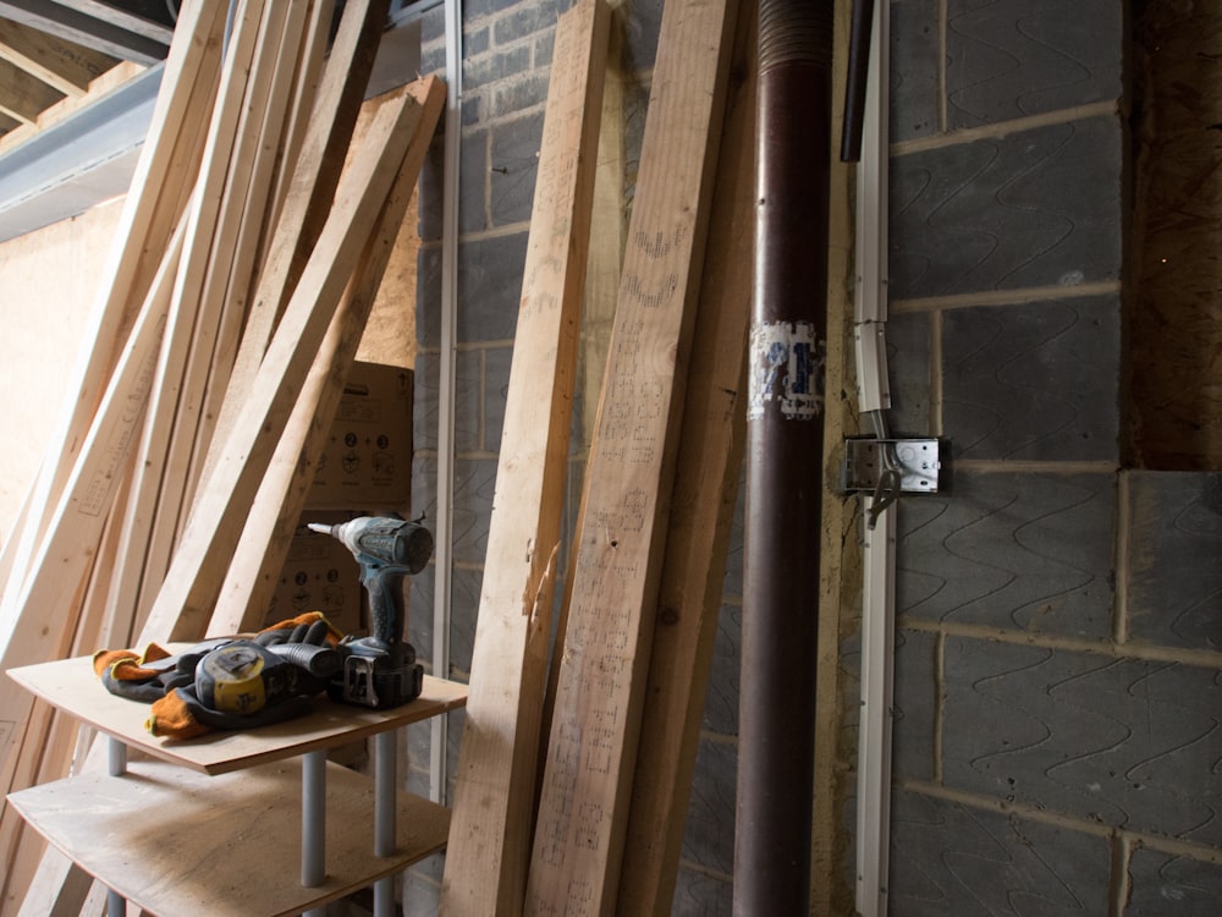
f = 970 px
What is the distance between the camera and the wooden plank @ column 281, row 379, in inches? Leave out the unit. 67.9
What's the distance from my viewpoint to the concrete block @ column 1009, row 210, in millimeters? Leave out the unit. 1293
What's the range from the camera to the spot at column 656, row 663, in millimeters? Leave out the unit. 1315
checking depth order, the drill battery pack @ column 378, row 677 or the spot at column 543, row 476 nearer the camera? drill battery pack @ column 378, row 677
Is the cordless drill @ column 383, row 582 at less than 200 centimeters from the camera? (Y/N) Y
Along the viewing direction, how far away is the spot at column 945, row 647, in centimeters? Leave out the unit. 132.7
